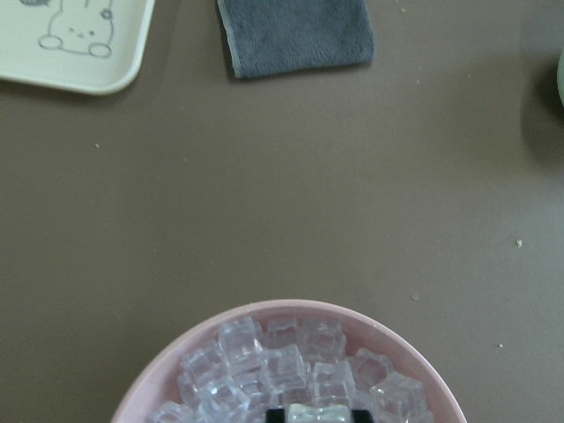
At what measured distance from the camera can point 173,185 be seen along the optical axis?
0.329 m

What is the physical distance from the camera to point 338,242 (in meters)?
0.328

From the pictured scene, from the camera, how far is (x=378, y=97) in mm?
351

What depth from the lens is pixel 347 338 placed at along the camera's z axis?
26.2cm

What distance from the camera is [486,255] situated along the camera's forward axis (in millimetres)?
332

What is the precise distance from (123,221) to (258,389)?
0.545 ft

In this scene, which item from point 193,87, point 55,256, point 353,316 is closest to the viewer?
point 353,316

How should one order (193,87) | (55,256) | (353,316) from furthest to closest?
(193,87)
(55,256)
(353,316)

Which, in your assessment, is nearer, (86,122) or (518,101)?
(86,122)

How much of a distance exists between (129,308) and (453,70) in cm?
33.6

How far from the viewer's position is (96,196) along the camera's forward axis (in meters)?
0.324

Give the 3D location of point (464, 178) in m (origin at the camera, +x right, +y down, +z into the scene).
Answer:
(0.153, -0.027, 0.342)

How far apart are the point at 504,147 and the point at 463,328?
0.515 feet

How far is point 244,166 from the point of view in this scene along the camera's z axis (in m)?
0.335

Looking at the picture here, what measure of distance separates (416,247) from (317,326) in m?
0.123

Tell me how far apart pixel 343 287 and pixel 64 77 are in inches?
11.24

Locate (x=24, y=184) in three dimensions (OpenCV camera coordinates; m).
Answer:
(-0.206, -0.020, 0.323)

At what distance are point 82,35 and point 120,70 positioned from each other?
4.6 cm

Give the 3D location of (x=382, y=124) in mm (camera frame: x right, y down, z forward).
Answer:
(84, -73, 347)

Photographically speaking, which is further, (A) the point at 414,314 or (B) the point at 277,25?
(B) the point at 277,25

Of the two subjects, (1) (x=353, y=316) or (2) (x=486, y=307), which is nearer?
(1) (x=353, y=316)

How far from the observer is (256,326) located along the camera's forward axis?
25.4 centimetres

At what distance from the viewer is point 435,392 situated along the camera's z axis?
226 millimetres
